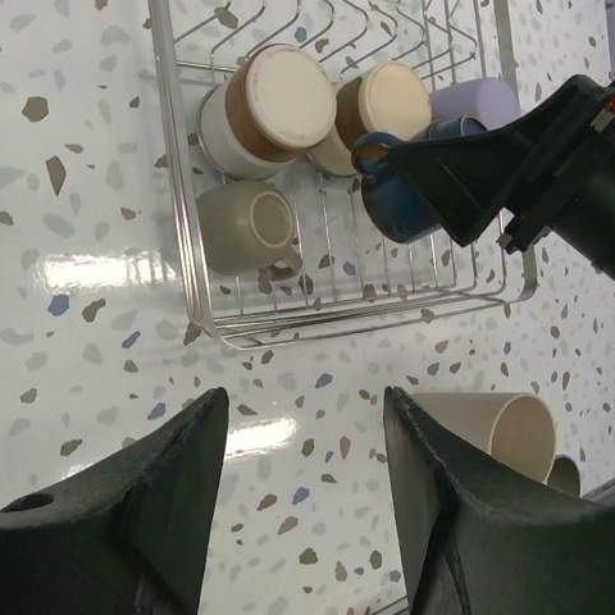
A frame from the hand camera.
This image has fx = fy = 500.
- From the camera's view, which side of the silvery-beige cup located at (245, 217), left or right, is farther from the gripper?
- Left
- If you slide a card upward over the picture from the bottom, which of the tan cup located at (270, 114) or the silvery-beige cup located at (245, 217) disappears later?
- The tan cup
